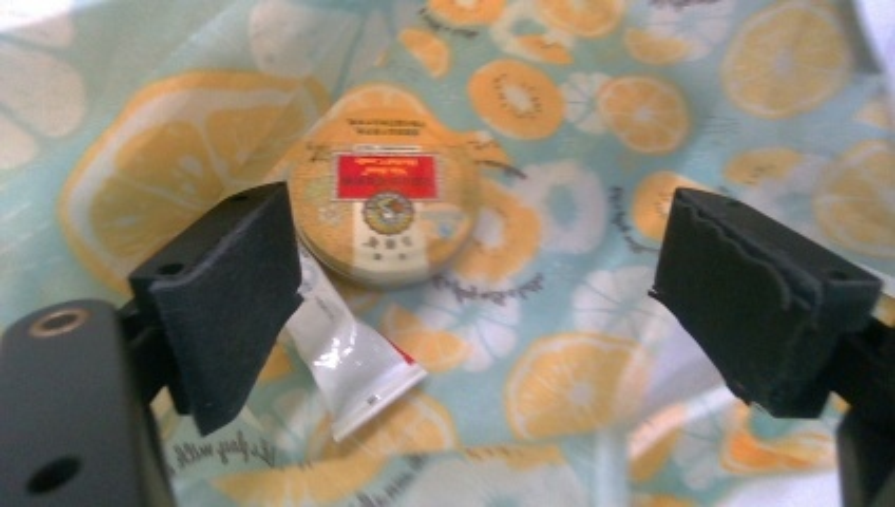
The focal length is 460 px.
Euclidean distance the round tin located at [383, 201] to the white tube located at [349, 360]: 6 cm
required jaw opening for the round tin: 7 cm
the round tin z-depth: 17 cm
